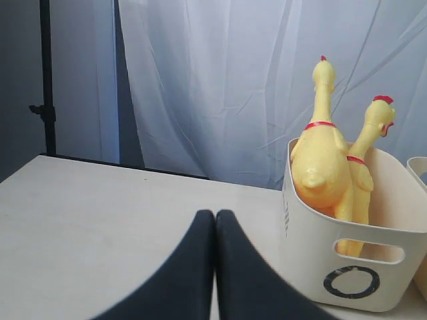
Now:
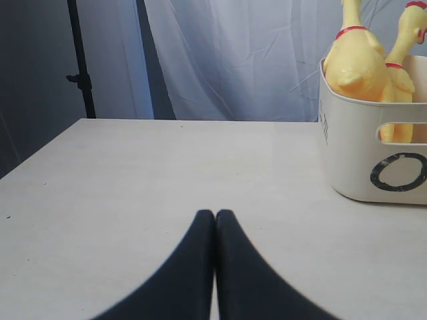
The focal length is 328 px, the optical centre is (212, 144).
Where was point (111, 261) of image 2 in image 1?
out of view
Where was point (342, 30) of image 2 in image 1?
[312, 123]
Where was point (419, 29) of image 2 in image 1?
[383, 124]
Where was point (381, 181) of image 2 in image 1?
[333, 287]
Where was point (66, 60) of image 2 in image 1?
[32, 83]
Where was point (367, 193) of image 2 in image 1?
[319, 296]
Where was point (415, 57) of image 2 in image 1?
[377, 150]
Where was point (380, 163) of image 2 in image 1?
[334, 272]
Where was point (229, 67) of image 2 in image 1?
[202, 116]
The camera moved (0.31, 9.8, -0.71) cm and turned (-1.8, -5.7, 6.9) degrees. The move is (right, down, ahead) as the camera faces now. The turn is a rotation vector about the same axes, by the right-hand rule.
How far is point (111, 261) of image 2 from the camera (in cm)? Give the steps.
Match in image 1: out of view, so can't triangulate
Depth ≈ 36.5 cm
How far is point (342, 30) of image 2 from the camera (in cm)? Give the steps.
Match in image 1: (312, 123)
Lens distortion: small
With the camera's turn undone = (312, 123) rotated by (1.8, 5.7, -6.9) degrees = (345, 97)
Disparity in y = 97 − 30 = 67 px
Pixels from centre = 97 − 144 = -47 px
Depth = (focal length × move down − pixels from centre × move ahead) ÷ disparity = (328 × 9.8 − (-47) × (-0.71)) ÷ 67 = (3214.4 − 33.37) ÷ 67 = 3181.03 ÷ 67 = 47.5 cm
